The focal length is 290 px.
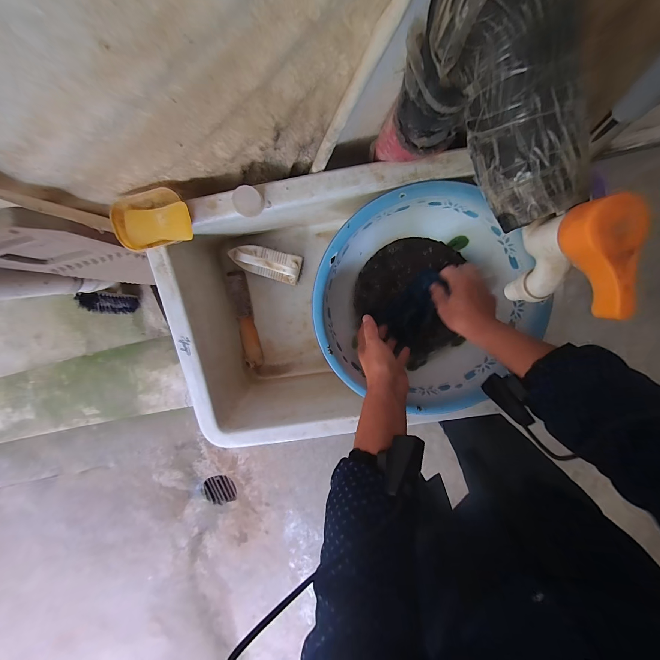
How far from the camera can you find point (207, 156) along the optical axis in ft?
1.143

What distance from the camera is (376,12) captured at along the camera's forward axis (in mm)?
200

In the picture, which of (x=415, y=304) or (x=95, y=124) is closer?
(x=95, y=124)

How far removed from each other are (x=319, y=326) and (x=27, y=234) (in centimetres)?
42.3

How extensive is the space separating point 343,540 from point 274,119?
1.423ft

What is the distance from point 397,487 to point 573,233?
0.277m

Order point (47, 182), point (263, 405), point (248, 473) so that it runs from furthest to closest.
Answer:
1. point (248, 473)
2. point (263, 405)
3. point (47, 182)

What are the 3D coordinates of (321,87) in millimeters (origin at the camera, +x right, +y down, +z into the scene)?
(-8, -230, 277)

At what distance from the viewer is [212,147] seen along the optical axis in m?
0.332

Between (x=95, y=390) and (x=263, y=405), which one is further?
(x=95, y=390)

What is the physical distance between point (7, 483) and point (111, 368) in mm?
1243

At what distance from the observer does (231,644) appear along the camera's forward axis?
1.822 m

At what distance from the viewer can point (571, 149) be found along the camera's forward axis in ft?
0.511

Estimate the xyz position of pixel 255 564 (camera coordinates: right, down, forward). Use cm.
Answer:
(-41.3, 129.6, 161.1)

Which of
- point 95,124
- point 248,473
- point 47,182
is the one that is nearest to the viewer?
point 95,124

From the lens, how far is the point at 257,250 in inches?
22.95

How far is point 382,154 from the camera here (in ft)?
1.301

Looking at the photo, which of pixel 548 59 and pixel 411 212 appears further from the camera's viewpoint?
pixel 411 212

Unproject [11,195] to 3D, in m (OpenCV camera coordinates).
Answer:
(-0.334, -0.141, 0.306)

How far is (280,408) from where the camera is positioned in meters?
0.560

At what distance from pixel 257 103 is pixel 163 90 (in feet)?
0.262

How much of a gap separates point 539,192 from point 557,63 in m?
0.061

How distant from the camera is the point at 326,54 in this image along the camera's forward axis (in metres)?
0.232
